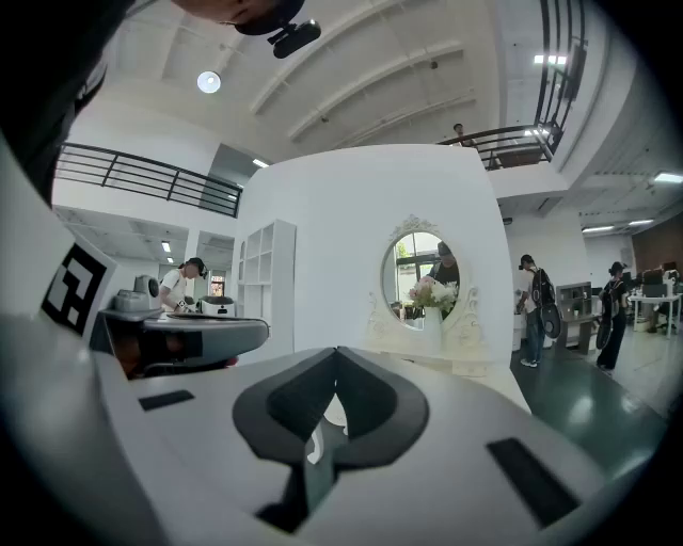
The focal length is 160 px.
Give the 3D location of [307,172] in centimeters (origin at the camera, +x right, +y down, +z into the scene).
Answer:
(-36.3, -112.9, 166.5)

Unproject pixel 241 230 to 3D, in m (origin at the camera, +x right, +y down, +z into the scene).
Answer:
(-1.917, -0.774, 2.830)

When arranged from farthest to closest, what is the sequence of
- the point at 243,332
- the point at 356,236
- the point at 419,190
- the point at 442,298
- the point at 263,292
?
the point at 263,292
the point at 356,236
the point at 419,190
the point at 442,298
the point at 243,332

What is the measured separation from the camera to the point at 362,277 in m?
1.07

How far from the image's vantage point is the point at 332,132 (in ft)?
13.02

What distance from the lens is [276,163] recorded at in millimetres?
2275

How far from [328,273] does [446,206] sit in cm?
94.2

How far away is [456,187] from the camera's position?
0.74 metres

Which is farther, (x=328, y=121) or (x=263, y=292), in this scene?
(x=328, y=121)

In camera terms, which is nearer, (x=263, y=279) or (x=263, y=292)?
(x=263, y=279)

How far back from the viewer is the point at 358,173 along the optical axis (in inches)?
47.02

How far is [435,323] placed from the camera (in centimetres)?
68.9

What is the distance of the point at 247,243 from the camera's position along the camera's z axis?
1.91 m

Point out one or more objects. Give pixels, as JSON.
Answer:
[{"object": "oval mirror", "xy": [418, 272]}]

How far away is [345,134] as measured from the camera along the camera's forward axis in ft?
13.27

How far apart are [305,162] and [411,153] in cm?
131.3

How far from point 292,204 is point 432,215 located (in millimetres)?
1494

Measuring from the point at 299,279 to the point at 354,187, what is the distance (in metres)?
0.97
